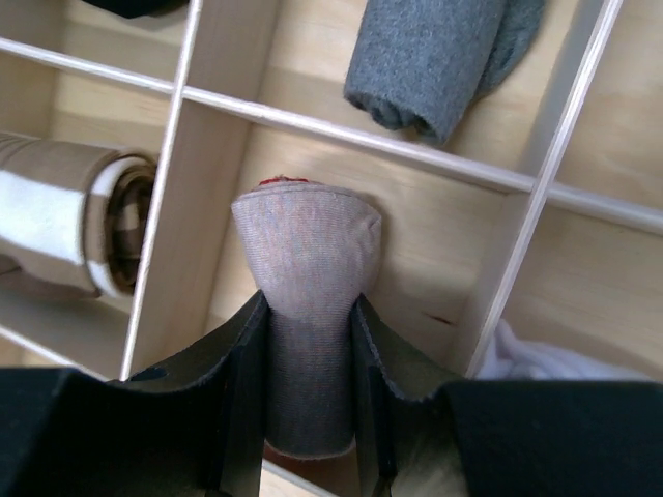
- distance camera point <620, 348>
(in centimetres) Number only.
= 13.9
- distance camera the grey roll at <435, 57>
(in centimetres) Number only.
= 9.8
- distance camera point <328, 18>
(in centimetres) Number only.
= 15.4
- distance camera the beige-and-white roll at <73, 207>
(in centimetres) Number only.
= 14.2
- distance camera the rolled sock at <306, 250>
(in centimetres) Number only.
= 12.5
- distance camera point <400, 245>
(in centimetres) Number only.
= 15.7
